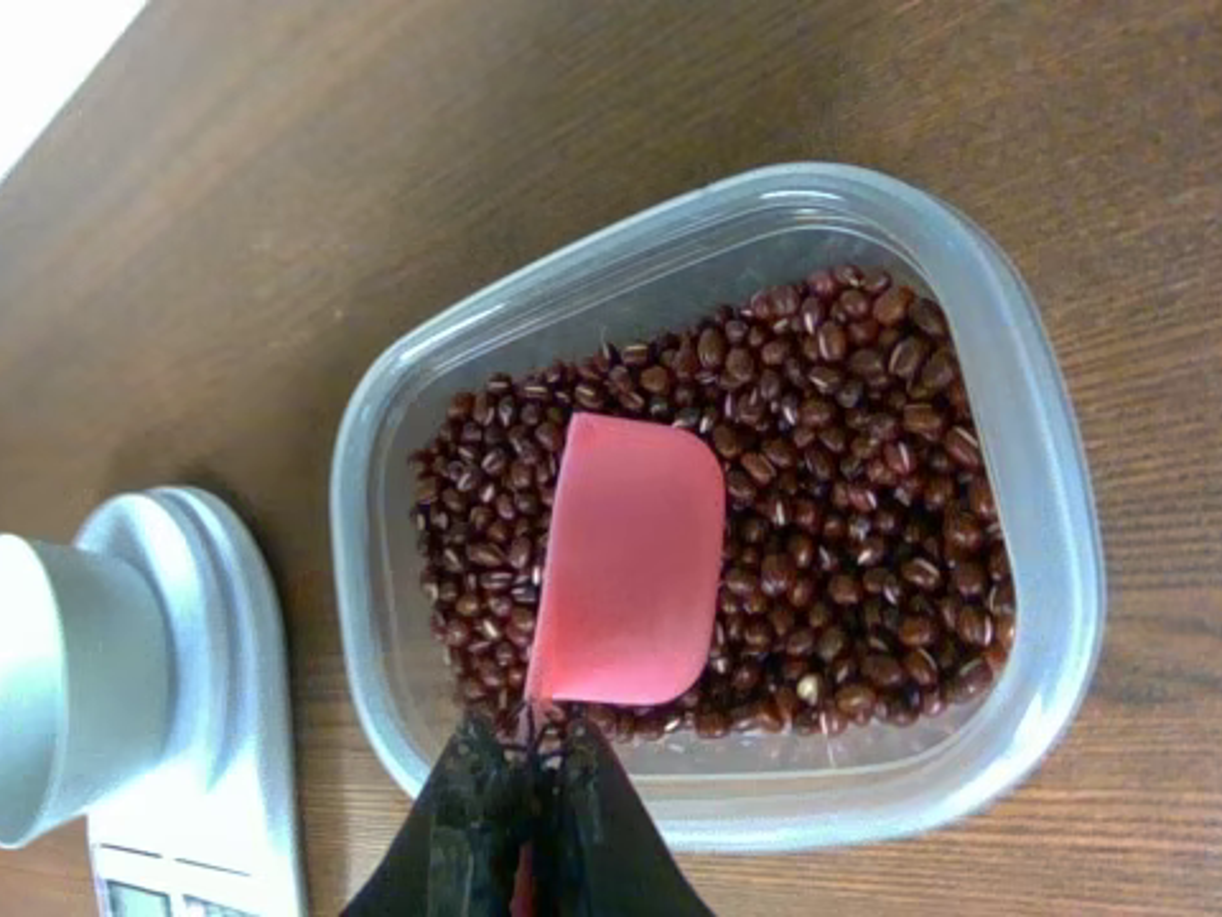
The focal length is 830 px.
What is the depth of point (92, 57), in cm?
51.3
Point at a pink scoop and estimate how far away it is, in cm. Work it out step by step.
Position in the image: (635, 546)
Endpoints: (548, 554), (717, 580)
Size in the image = sqrt((717 - 548)^2 + (580 - 554)^2) = 171 px
Real size ≈ 2.2 cm
Depth = focal length * real size / size in the image = 830 * 2.2 / 171 = 10.7 cm
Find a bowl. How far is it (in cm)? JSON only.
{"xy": [752, 793], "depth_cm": 14.5}
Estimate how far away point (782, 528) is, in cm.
17.3
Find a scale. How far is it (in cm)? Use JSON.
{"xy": [192, 829], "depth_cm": 34.5}
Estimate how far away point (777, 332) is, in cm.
17.6
